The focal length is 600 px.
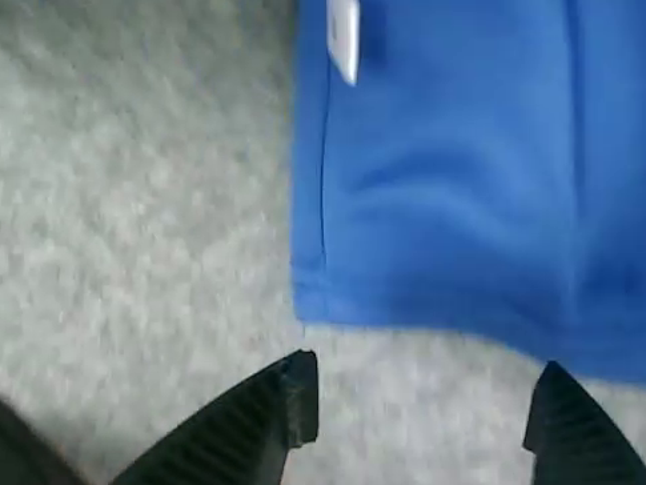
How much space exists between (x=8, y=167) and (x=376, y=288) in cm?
9.5

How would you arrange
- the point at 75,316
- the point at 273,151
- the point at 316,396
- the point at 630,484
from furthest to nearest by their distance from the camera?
the point at 75,316
the point at 273,151
the point at 316,396
the point at 630,484

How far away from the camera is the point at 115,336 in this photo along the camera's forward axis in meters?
0.173

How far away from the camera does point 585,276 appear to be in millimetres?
154

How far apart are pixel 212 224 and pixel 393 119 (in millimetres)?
53

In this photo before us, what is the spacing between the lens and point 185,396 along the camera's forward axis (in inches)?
7.18

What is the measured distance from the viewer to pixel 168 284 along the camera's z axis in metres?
0.165

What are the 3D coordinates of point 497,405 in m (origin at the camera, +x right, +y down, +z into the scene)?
(0.052, 0.049, 0.175)

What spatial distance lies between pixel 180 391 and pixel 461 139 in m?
0.110

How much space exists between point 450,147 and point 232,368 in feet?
0.294

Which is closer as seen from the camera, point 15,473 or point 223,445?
point 223,445

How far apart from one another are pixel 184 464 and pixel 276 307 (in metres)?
0.074

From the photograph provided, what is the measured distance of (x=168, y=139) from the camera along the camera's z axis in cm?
14.7

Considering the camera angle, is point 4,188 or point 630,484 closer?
point 630,484

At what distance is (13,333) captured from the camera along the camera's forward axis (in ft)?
0.565

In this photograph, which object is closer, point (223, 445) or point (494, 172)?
point (223, 445)

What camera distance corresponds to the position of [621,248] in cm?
15.0

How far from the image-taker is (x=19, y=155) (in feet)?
0.491

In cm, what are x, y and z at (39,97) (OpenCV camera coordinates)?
(-6.4, -3.3, 14.4)

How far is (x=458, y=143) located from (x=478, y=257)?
3.1 cm

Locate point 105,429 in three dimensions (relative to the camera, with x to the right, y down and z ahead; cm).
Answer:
(-6.7, 5.8, 18.9)

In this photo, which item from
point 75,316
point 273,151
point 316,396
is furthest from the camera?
point 75,316

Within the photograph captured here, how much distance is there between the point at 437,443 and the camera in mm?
184
